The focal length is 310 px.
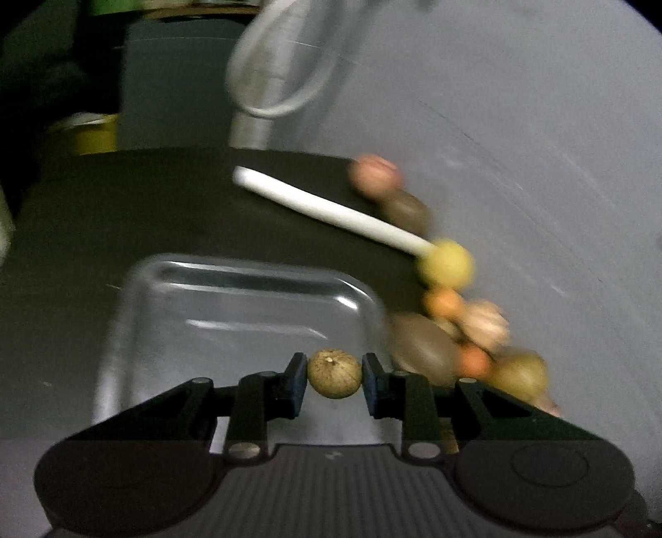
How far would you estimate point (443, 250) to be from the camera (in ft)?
0.98

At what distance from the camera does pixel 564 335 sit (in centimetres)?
22.4

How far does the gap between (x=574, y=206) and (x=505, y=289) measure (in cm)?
11.2

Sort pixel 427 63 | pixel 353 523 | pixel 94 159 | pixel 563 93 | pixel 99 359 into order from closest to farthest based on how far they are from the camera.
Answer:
1. pixel 353 523
2. pixel 99 359
3. pixel 563 93
4. pixel 94 159
5. pixel 427 63

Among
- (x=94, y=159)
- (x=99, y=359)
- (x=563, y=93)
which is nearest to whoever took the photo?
(x=99, y=359)

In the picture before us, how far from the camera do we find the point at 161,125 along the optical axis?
786 mm

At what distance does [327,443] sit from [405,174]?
1.136 ft

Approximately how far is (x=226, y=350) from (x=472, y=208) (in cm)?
28.2

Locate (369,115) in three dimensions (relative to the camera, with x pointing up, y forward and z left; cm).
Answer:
(28.6, 44.9, -5.1)

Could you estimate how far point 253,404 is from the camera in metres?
0.09

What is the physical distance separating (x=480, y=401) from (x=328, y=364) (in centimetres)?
8.0

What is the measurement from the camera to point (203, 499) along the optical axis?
4.0 centimetres

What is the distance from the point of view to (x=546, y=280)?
0.24 m

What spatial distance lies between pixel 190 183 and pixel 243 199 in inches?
2.49

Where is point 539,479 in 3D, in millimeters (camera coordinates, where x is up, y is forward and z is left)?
(-36, 40, -38)

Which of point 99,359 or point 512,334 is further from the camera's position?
point 512,334

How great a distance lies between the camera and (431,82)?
32.8cm

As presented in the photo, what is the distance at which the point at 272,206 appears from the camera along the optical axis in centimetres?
31.4

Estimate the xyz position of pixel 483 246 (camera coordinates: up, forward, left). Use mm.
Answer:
(45, 300, -154)

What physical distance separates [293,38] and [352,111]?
21.4 centimetres

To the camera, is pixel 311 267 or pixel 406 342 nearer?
pixel 406 342

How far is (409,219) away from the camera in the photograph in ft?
1.10

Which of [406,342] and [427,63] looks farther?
[427,63]
